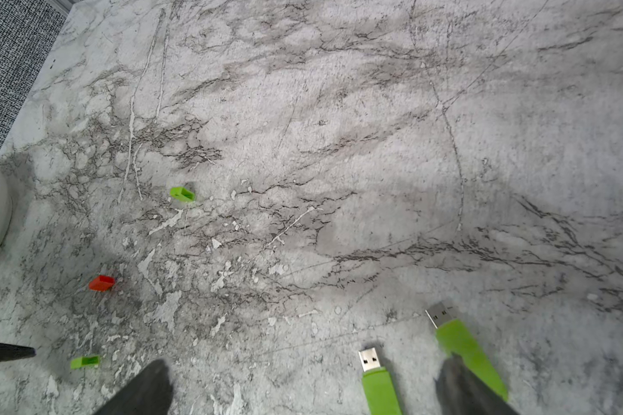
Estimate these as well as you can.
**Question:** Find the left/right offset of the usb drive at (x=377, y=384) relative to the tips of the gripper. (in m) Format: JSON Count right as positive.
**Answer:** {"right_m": 0.044}

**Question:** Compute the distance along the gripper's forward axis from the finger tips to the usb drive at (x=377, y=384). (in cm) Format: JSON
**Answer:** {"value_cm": 5.7}

